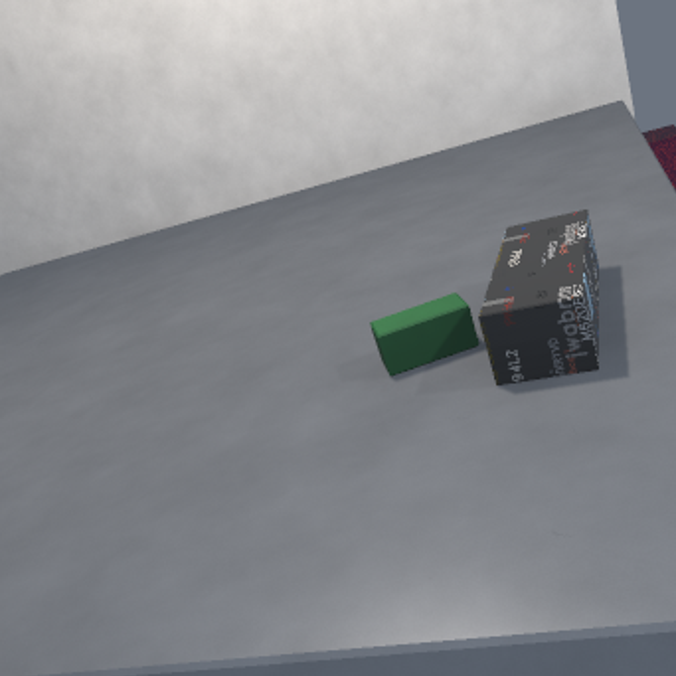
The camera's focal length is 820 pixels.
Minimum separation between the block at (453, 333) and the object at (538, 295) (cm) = 1.5
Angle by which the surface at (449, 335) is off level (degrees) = 90
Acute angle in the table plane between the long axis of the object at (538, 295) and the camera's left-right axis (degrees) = 73
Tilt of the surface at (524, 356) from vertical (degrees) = 0
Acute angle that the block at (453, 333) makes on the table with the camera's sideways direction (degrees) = 8
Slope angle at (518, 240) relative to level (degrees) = 0
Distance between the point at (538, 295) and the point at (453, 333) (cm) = 7.0
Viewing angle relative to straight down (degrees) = 71
